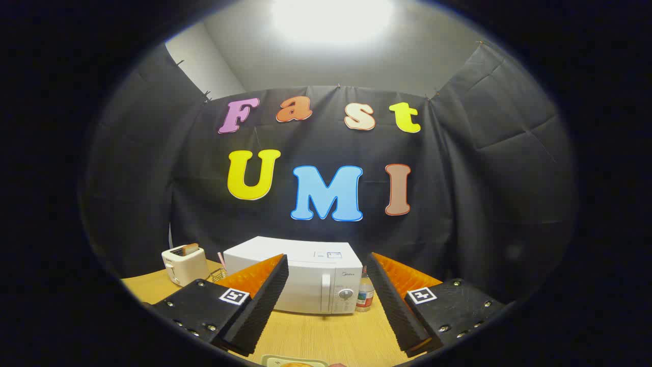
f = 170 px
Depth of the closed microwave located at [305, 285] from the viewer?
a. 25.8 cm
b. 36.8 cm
b
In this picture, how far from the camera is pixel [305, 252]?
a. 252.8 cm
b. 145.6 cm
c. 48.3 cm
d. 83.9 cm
c
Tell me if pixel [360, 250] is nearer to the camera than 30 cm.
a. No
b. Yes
a
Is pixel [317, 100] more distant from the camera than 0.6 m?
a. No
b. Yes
b
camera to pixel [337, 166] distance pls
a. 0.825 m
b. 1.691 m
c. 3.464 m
a
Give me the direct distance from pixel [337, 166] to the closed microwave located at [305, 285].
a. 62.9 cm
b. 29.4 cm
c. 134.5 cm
a
